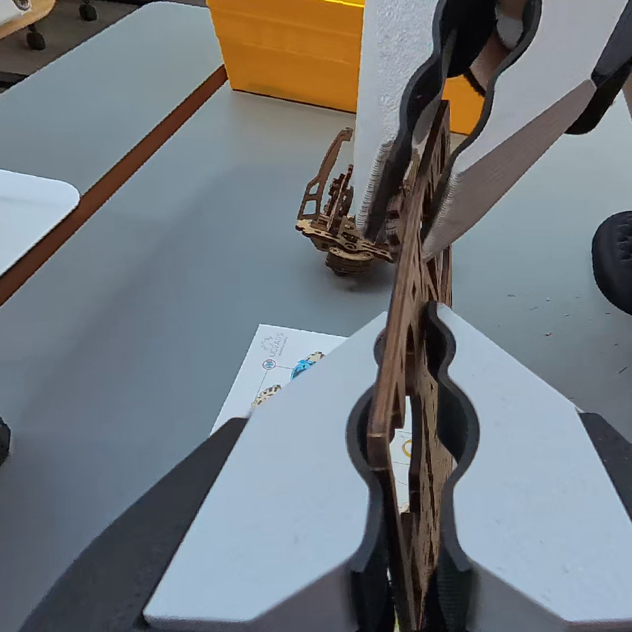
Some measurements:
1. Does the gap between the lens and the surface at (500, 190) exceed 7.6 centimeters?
Yes.
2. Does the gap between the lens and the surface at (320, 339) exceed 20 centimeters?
Yes.
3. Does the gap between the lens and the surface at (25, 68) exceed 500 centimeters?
No.
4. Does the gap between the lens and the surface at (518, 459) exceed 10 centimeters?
No.
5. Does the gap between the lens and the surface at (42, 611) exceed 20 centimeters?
No.
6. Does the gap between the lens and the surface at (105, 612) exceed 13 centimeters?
No.
